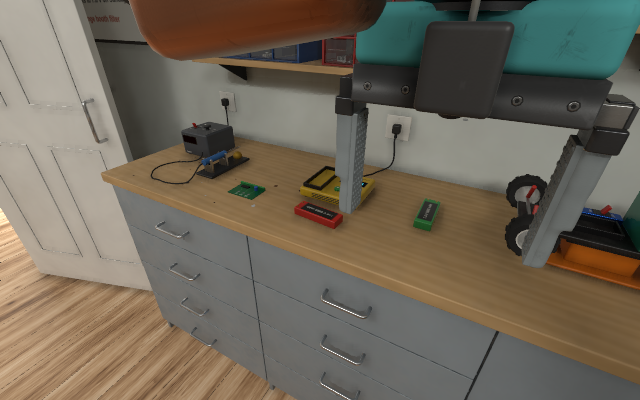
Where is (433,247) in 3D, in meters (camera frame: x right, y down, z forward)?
(0.278, 0.116, 0.743)

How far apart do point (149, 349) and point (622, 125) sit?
178.1 centimetres

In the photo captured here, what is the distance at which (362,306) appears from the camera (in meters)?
0.758

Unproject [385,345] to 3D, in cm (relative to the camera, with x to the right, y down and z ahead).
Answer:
(16.9, 37.4, 78.1)

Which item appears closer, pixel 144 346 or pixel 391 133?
pixel 391 133

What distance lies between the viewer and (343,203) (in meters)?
0.224

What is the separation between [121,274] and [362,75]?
1991 millimetres

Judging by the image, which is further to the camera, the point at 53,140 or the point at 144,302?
the point at 144,302

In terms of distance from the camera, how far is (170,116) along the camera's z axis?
5.294ft

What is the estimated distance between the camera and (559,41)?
12.0cm

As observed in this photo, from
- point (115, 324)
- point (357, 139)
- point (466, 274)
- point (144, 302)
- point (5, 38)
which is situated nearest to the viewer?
point (357, 139)

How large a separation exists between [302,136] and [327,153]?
0.424 feet

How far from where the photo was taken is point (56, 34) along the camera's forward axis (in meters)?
1.087

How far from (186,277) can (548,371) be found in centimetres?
104.1

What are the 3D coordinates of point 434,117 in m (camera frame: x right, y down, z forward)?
(0.371, -0.267, 0.984)

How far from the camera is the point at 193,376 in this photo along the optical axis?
52.69 inches

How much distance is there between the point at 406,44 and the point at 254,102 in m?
1.252

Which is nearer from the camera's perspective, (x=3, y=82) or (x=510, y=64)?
(x=510, y=64)

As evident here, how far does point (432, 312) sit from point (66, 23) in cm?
147.5

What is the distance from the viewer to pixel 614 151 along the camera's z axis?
0.135 meters

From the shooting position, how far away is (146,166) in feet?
3.732

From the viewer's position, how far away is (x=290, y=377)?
3.665 feet

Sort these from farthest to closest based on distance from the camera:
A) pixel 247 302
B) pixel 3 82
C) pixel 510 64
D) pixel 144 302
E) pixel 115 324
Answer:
pixel 144 302 → pixel 115 324 → pixel 3 82 → pixel 247 302 → pixel 510 64
